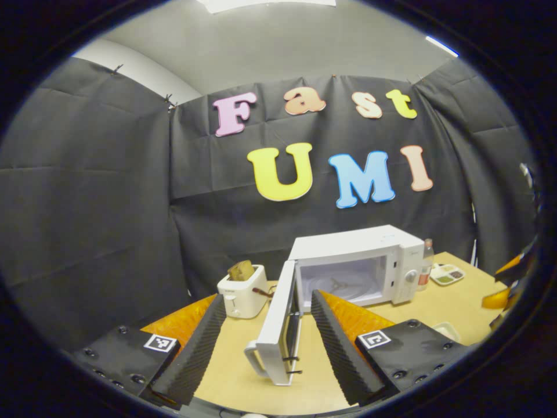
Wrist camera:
estimated depth of pixel (290, 89) = 1.071 meters
pixel (260, 110) camera distance = 1.060 meters
farther from viewpoint pixel (173, 275) vs pixel (196, 81) = Pixel (196, 81)
camera-to-pixel (341, 234) distance = 0.757 meters
depth of pixel (282, 80) = 1.095 meters
depth at pixel (269, 137) = 1.024 meters
Euclidean distance pixel (269, 137) to pixel (196, 81) = 1.987 meters
measured distance pixel (282, 80) to pixel (341, 234) = 1.301 meters
